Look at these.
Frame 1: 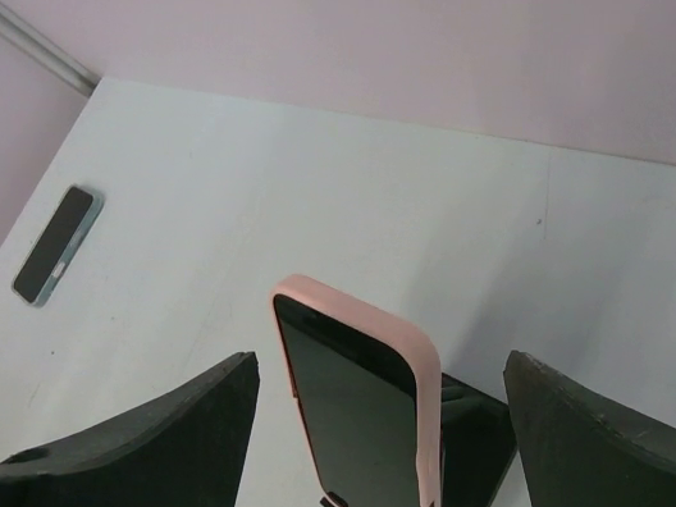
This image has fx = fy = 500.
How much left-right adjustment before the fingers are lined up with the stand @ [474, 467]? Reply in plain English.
The sideways correction needed to align the end effector with the stand @ [474, 467] is 5.5 centimeters to the right.
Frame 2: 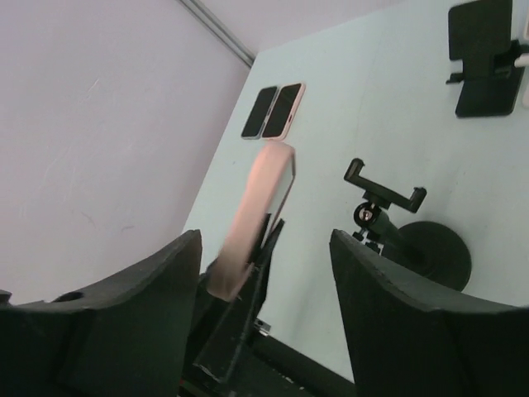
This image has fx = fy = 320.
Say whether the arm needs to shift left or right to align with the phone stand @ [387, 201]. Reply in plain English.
Aligning the TCP with the phone stand @ [387, 201] requires a shift to the right.
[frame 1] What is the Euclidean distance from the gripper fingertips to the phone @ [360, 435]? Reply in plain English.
Straight-line range from the fingertips to the phone @ [360, 435]: 6.6 centimeters.
